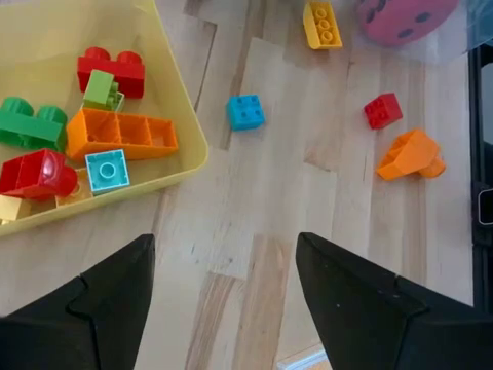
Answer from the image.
<question>Looking from the camera, on which side of the orange toy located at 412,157 would you find the blue block located at 244,113, right or left?</question>
<answer>left</answer>
<question>Does moving the orange toy to the image centre require decreasing its x-coordinate?</question>
<answer>yes</answer>
